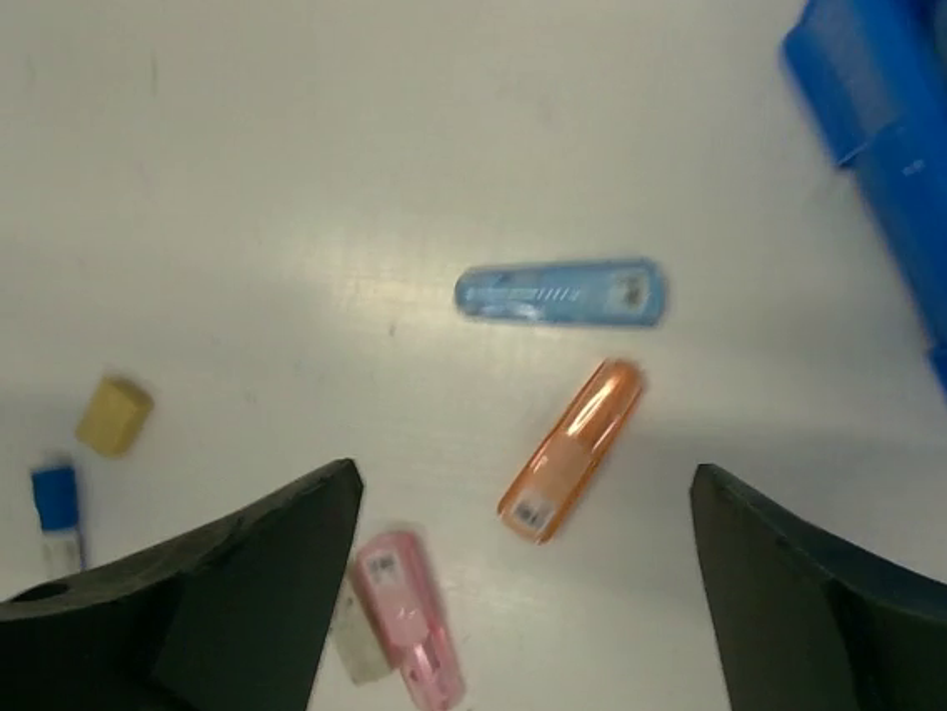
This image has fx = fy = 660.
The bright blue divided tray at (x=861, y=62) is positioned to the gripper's right.
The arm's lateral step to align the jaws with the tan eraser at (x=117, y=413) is 19.6 cm left.
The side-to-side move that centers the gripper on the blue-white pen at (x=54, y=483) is 23.2 cm left.
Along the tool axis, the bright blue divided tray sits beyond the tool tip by 11.9 cm.
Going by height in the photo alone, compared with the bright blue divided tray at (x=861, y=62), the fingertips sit lower.
